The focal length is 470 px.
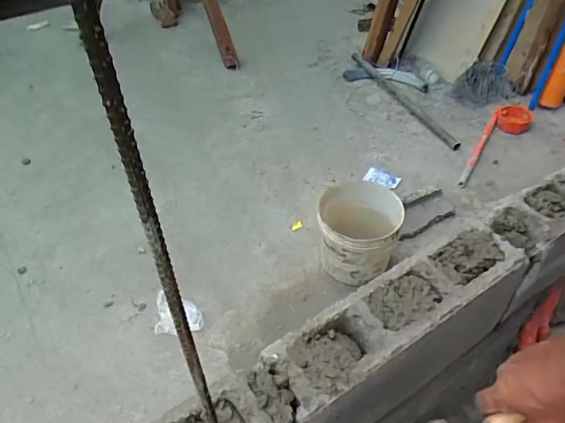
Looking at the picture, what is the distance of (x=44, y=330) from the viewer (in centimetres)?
112.8

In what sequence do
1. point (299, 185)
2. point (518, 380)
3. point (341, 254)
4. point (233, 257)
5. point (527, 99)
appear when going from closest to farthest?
point (518, 380)
point (341, 254)
point (233, 257)
point (299, 185)
point (527, 99)

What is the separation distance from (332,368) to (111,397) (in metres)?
0.672

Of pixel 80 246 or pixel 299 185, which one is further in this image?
pixel 299 185

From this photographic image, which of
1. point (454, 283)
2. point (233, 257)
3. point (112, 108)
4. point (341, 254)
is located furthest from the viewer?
point (233, 257)

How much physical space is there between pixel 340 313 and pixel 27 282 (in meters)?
0.968

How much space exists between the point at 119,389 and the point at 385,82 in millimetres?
1394

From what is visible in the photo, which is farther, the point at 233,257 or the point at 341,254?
the point at 233,257

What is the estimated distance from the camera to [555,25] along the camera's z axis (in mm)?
1484

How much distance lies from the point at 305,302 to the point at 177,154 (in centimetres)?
73.3

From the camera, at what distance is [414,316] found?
57.1 cm

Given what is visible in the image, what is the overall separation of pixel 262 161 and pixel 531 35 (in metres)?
0.975

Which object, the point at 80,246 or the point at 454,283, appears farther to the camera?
the point at 80,246

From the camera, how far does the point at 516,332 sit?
37.06 inches

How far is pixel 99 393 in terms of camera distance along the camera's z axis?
3.314 ft

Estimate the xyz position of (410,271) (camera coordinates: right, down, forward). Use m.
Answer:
(0.168, 0.079, 0.620)

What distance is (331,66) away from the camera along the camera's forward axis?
194.7cm

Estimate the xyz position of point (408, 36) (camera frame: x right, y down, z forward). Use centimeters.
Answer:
(45.6, -63.1, 170.4)

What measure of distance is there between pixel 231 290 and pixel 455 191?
712 millimetres

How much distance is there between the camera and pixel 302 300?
1155mm

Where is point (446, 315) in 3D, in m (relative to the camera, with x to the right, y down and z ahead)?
(0.198, 0.125, 0.567)

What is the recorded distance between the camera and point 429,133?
1.599 meters

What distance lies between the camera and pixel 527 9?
1.506m
